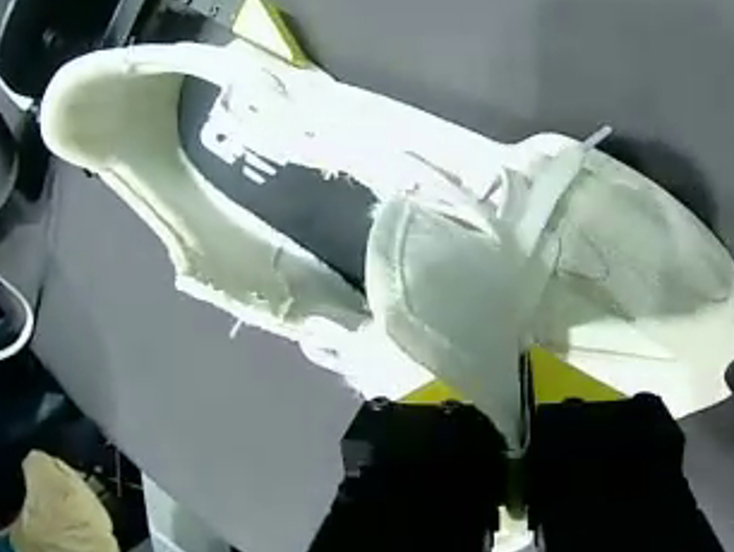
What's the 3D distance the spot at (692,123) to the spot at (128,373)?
42.0 cm
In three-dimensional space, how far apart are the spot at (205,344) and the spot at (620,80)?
28.6 cm
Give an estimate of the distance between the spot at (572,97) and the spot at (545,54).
2.2 cm
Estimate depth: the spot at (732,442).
18.8 cm
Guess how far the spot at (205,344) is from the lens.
32.4 cm
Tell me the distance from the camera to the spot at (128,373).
38.4 cm
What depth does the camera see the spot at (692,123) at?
16.7 cm
